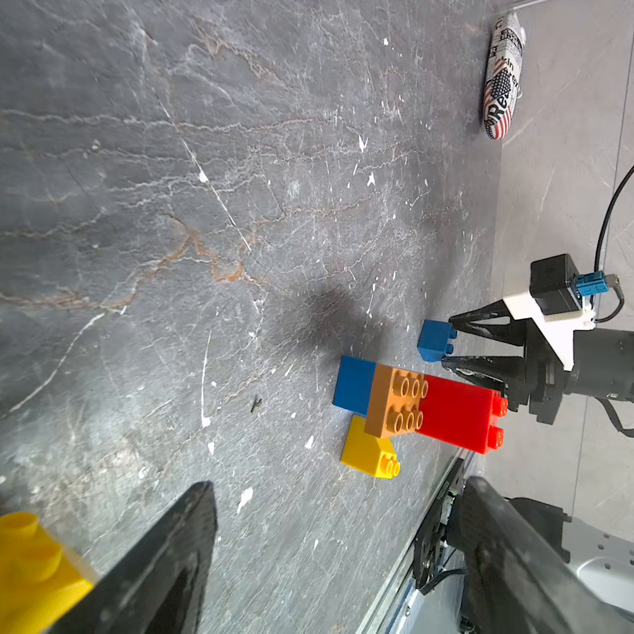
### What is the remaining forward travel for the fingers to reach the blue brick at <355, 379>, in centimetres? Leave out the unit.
12.2

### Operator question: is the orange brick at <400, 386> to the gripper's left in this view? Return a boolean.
False

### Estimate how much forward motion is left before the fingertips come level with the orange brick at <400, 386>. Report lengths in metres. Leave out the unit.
0.070

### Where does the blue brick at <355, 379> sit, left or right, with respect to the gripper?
right

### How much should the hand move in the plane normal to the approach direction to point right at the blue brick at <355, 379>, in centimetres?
right by 1.2; down by 5.7

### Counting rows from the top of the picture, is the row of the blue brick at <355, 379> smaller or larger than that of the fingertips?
Smaller

